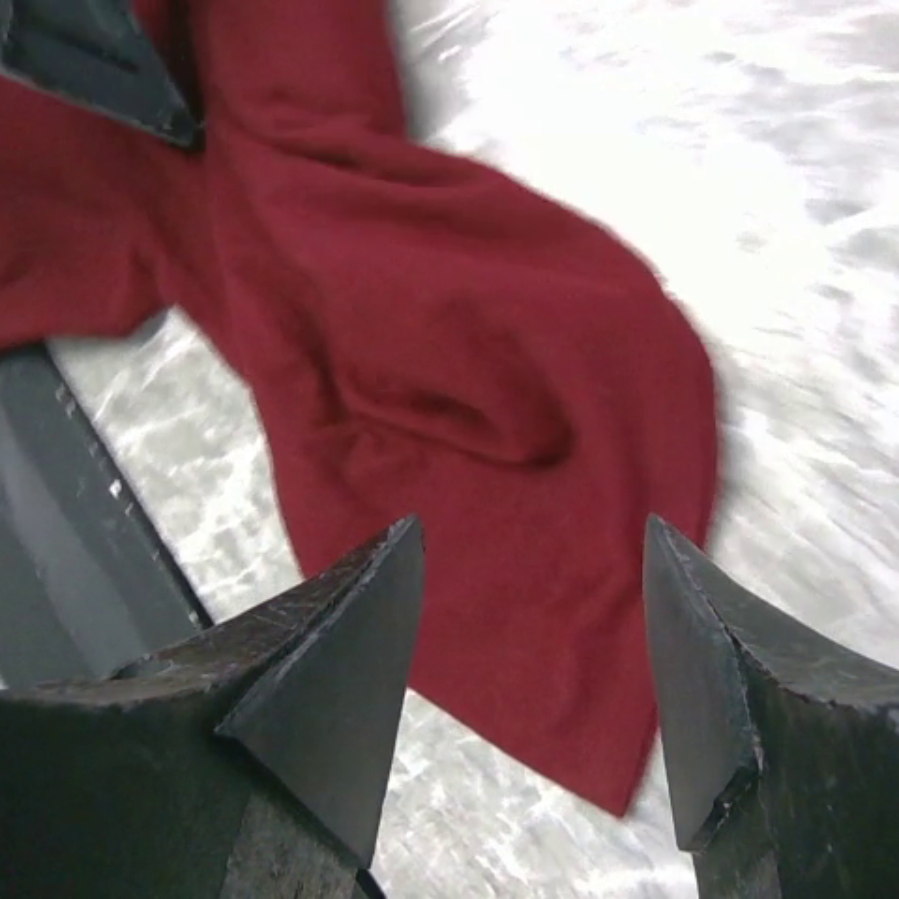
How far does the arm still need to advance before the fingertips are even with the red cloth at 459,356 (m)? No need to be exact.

Approx. 0.14 m

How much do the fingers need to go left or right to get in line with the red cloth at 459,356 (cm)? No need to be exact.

3 cm left

